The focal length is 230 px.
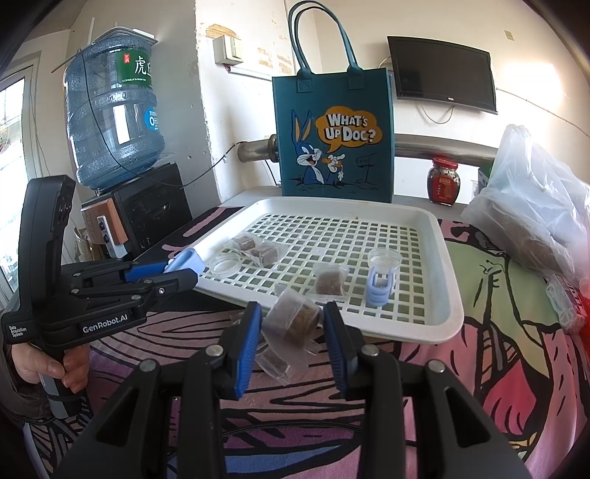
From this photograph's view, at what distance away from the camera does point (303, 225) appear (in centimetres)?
35.8

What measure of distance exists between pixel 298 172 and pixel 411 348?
0.435m

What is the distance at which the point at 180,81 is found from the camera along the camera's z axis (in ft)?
1.388

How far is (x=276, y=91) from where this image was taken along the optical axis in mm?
402

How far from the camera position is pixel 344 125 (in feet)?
1.356

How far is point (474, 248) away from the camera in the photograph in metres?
0.261

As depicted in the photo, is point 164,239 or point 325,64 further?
point 325,64

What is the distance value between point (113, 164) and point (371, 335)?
0.539 metres

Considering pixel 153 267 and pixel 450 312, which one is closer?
pixel 450 312

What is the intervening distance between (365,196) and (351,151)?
0.101 metres

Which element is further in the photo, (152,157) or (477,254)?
(152,157)

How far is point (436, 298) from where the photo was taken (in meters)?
0.180

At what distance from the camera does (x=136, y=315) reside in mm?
111

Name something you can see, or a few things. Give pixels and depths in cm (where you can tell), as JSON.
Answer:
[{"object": "clear packet", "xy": [294, 321]}, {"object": "table", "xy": [498, 368]}, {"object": "teal cartoon tote bag", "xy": [333, 136], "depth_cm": 43.3}]

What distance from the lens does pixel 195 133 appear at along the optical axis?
0.499 m

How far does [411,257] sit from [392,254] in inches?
1.18

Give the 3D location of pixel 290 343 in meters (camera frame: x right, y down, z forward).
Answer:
(-0.001, 0.051, 0.114)

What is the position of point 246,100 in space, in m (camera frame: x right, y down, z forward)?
(-0.144, -0.470, 0.595)
